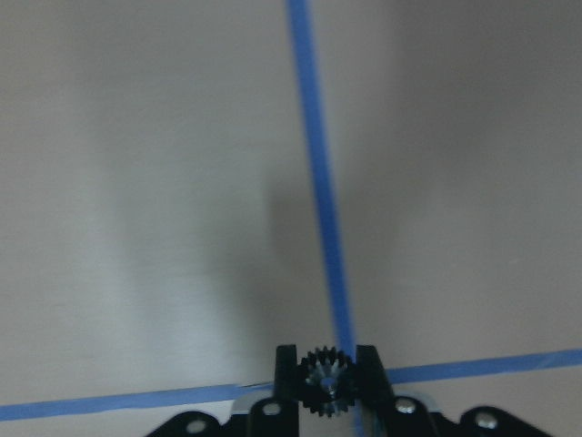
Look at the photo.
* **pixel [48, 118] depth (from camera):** 8.0 inches
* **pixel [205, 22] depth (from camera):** 7.6 inches
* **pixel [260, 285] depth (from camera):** 8.8 inches
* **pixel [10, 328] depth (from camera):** 9.1 inches
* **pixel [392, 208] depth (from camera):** 8.3 inches
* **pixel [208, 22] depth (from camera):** 7.6 inches
